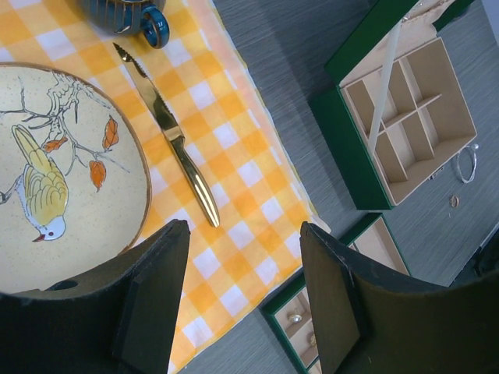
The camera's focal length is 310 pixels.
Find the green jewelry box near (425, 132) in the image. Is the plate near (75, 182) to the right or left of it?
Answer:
left
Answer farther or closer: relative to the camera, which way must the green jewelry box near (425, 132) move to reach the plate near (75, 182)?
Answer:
closer
